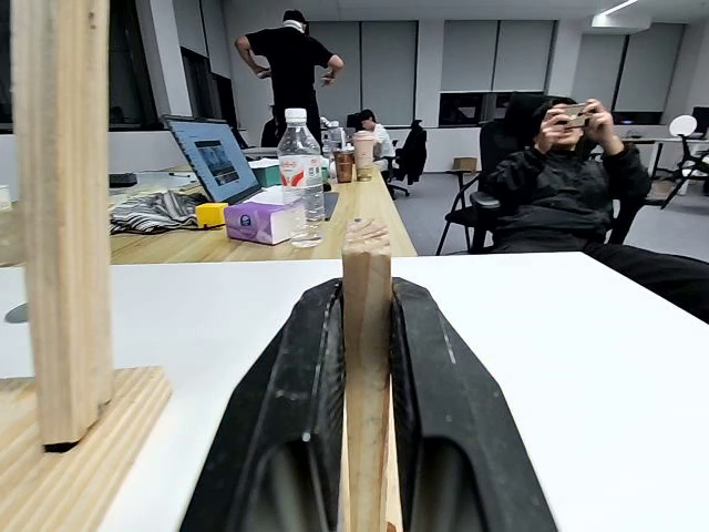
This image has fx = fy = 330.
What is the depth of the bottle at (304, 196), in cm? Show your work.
True size ≈ 22.5 cm
Edge pixels: (293, 109), (311, 246)
Size in the image = √((311 - 293)² + (246 - 109)²) = 138 px
Depth = focal length × true size / size in the image = 330 × 22.5 / 138 = 53.8 cm
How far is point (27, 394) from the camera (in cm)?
19.5
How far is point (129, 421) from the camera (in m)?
0.203
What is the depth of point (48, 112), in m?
0.139
